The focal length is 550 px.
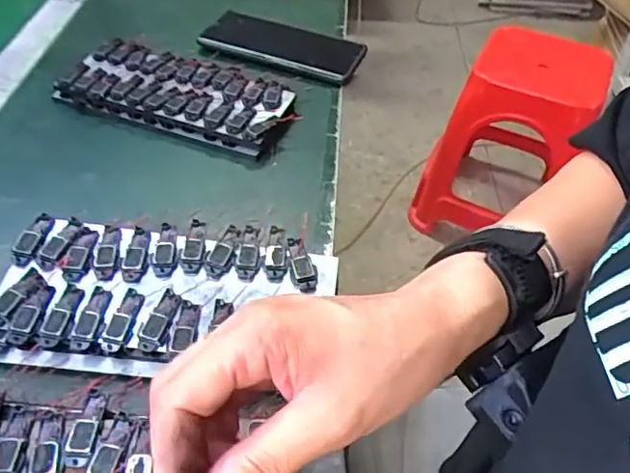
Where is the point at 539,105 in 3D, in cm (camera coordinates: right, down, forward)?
(46.3, -26.9, 114.4)

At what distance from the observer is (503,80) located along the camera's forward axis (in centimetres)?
114.9

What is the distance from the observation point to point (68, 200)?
44.4 centimetres

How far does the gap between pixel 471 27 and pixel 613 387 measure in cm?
208.4

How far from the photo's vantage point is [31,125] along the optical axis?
47.2 centimetres

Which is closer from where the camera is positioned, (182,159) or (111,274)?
(111,274)

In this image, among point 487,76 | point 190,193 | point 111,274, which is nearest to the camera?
point 111,274

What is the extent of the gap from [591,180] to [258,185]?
0.239 metres

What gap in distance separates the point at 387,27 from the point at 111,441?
2102 mm

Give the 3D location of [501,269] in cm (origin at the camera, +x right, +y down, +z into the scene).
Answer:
(8.6, 1.5, 25.7)

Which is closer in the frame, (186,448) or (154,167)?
(186,448)

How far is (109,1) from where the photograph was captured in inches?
25.71

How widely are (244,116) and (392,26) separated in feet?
6.044

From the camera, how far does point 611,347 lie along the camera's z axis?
200 millimetres

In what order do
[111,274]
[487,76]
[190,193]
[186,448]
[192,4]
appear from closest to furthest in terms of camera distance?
[186,448], [111,274], [190,193], [192,4], [487,76]

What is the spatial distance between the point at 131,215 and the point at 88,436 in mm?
208

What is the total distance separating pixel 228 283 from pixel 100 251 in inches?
3.29

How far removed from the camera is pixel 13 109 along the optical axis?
0.487 metres

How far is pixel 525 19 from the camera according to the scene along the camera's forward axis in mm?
2209

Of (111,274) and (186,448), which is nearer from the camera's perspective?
(186,448)

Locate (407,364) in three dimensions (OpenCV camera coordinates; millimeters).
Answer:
(36, 49, 214)

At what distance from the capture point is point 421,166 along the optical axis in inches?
62.22

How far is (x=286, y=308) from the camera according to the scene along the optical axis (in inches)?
8.57
